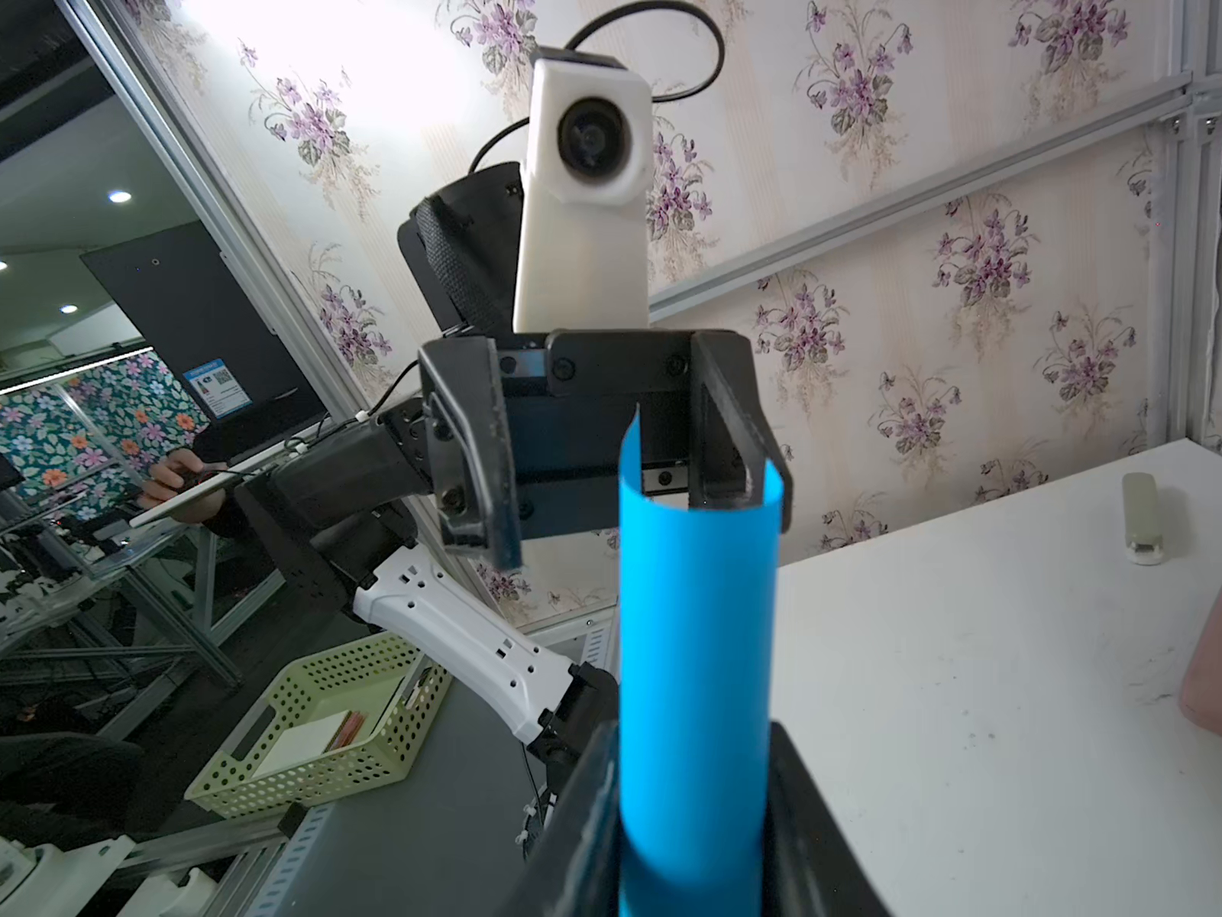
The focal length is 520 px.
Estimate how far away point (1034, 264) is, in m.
0.630
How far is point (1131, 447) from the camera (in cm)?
72.3
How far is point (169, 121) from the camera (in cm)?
54.0
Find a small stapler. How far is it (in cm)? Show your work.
Pixel: (1146, 515)
Opposite edges: (1136, 472), (1146, 565)
Span in the image = sqrt((1146 - 1136)^2 + (565 - 472)^2) = 94 px
Physical span: about 10.5 cm
Depth = focal length * physical span / span in the image = 520 * 10.5 / 94 = 58.1 cm
